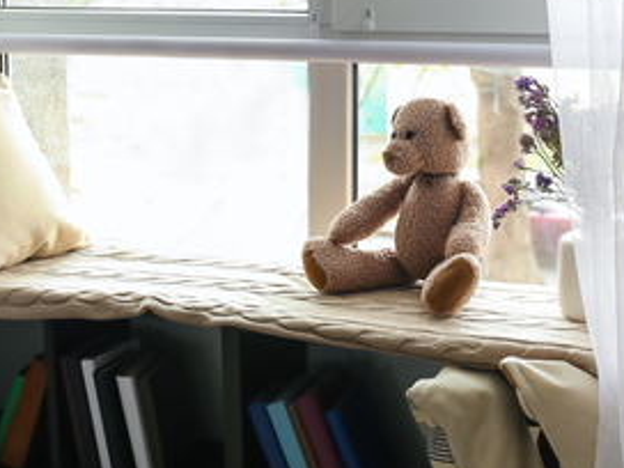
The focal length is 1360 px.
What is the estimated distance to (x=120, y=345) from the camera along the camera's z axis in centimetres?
240

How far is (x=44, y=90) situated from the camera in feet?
9.05

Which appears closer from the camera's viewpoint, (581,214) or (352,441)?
(581,214)

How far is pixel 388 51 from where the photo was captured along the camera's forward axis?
2.34m

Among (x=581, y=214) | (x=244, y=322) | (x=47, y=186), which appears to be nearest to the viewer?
(x=581, y=214)

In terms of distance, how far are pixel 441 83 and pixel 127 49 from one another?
599 mm

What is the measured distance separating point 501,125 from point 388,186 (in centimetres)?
25

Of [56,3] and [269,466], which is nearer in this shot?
[269,466]

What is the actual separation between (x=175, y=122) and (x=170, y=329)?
1.37ft

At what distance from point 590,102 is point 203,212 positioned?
115 centimetres

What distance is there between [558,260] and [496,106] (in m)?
0.38

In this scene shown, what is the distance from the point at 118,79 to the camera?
106 inches

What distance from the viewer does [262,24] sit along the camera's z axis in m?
2.52

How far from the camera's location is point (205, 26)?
2561 millimetres

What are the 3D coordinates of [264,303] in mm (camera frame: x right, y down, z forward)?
(-76, 113, 2199)

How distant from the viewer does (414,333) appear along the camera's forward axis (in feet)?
6.63

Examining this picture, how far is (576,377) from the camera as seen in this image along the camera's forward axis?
1.87m

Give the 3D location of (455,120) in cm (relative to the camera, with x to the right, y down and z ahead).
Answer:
(23, -19, 221)

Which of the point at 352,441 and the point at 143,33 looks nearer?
the point at 352,441

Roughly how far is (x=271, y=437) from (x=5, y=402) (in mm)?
740

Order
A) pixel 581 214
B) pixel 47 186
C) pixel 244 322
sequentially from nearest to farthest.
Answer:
pixel 581 214
pixel 244 322
pixel 47 186

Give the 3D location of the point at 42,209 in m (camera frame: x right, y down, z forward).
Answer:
(-0.50, -0.04, 2.51)

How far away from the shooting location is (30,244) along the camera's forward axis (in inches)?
97.7
